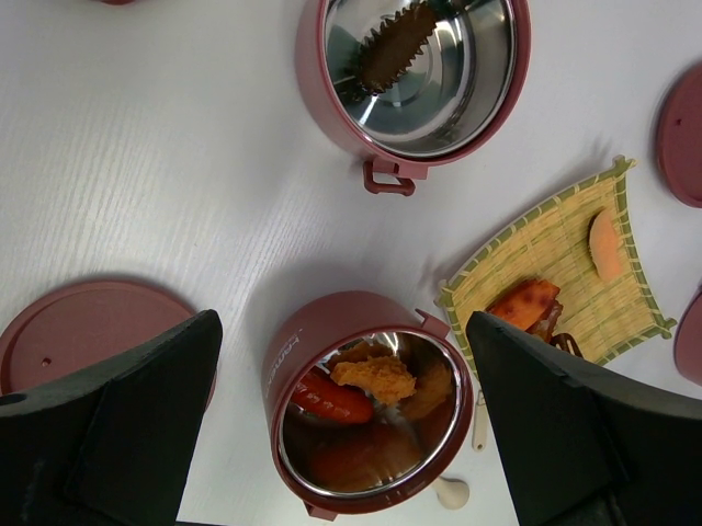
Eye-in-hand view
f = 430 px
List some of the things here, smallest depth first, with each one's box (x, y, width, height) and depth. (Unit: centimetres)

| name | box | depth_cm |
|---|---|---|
| red metal food container | [261, 291, 212, 228] | 28.8 |
| dark red round lid | [0, 281, 195, 114] | 29.5 |
| red metal food container | [295, 0, 236, 196] | 31.8 |
| fried chicken piece | [400, 362, 53, 59] | 33.7 |
| red sausage | [291, 367, 83, 57] | 33.9 |
| fried chicken piece | [331, 356, 85, 49] | 35.0 |
| fried chicken piece | [325, 341, 68, 30] | 36.2 |
| roasted sweet potato | [488, 279, 73, 52] | 38.8 |
| yellow bamboo mat | [438, 157, 238, 216] | 40.0 |
| orange oval food piece | [589, 209, 34, 74] | 41.0 |
| beige spoon | [431, 477, 38, 34] | 45.4 |

